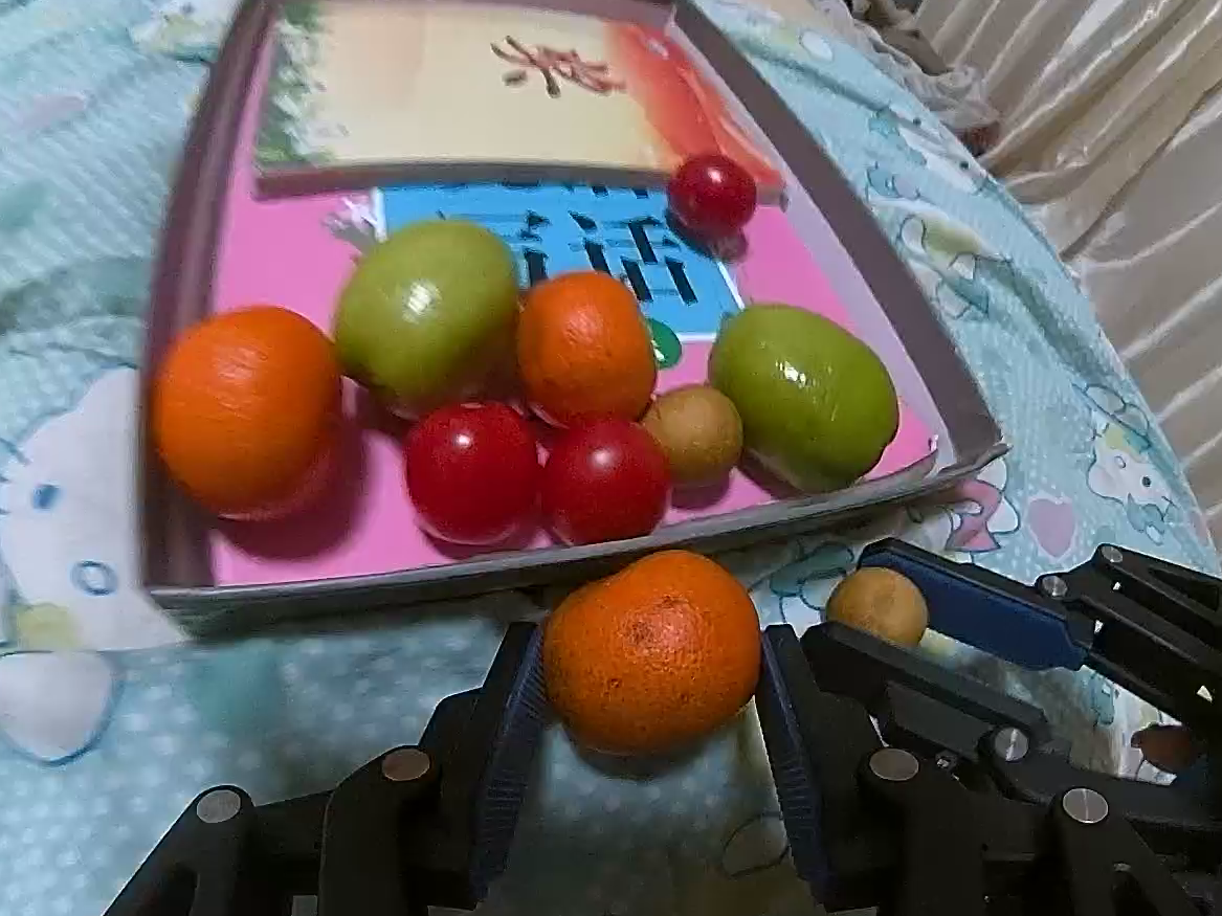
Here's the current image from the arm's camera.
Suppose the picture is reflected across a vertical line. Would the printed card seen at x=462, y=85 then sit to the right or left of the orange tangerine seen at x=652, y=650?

right

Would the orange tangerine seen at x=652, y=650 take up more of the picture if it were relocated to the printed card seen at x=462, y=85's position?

no

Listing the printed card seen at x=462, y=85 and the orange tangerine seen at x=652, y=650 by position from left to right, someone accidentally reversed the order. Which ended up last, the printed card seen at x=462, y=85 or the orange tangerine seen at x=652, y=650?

the printed card

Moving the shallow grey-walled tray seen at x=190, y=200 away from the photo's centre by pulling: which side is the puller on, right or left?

left

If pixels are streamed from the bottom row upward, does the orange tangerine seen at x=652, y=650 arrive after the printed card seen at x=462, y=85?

no

